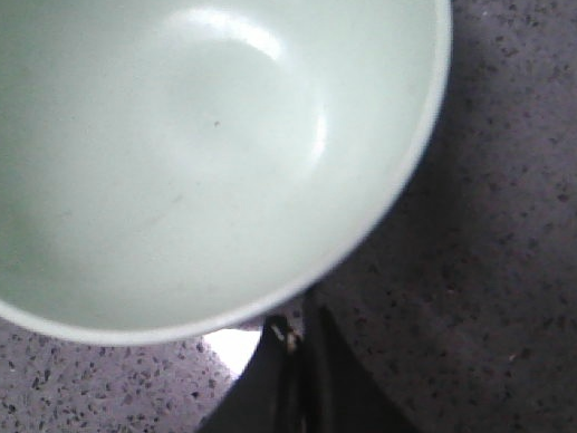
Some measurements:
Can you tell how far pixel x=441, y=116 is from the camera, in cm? Approximately 16.8 cm.
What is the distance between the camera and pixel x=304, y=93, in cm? Approximately 17.0 cm.
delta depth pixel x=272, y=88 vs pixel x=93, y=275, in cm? Approximately 3.2 cm.
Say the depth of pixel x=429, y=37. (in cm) Approximately 11.4 cm.
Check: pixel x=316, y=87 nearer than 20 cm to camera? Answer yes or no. Yes.
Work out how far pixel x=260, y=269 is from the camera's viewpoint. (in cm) Approximately 13.8 cm.
